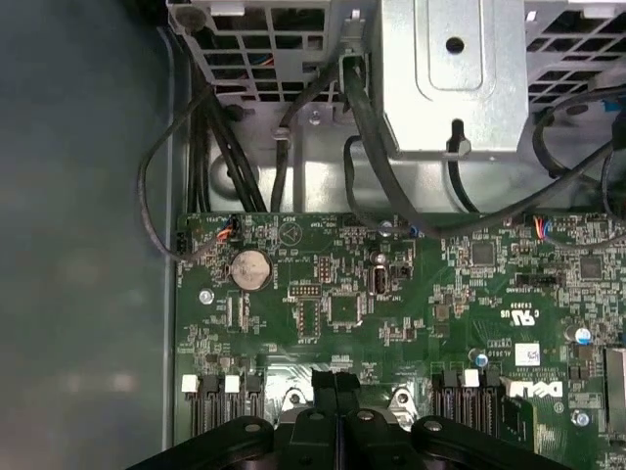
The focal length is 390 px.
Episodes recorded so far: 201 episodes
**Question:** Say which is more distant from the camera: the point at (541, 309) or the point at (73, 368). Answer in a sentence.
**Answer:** The point at (541, 309) is the more distant one.

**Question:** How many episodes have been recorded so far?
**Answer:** 201 episodes

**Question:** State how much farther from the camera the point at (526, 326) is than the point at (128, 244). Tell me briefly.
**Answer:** Around 0.046 meters, I think.

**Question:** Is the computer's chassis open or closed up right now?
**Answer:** It is open, with the circuit board and cables exposed.

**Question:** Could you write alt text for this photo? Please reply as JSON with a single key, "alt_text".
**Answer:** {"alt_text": "A black gripper reaching over a green Dell circuit board inside an open metal chassis, with dark cables running across the top."}

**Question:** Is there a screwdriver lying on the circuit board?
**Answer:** No, none is visible.

